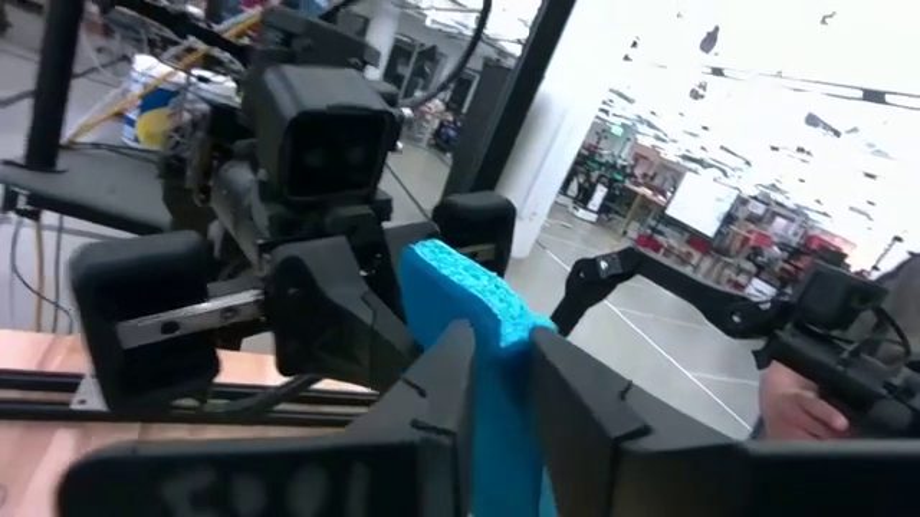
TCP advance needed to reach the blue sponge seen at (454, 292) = 21 millimeters
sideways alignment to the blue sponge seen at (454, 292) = Left: 13 millimeters
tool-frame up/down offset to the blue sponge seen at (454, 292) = Up: 4 millimeters
